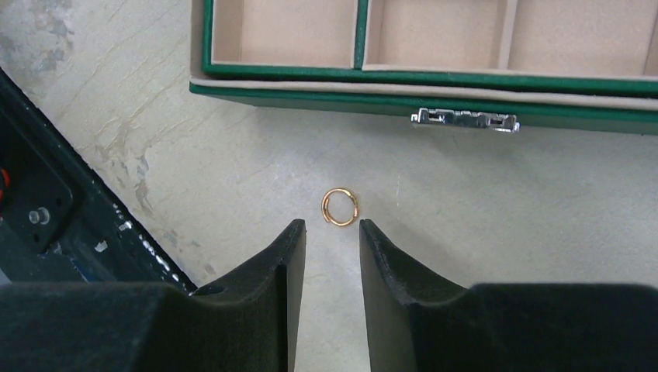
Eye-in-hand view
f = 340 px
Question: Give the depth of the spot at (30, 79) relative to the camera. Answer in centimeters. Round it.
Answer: 25cm

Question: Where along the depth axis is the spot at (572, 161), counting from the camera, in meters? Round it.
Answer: 0.16m

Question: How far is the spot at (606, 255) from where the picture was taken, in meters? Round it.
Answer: 0.16m

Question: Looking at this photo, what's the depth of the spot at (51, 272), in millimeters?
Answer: 262mm

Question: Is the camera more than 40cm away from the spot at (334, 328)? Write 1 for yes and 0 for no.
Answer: 0

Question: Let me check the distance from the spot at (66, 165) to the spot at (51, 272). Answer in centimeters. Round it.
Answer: 9cm

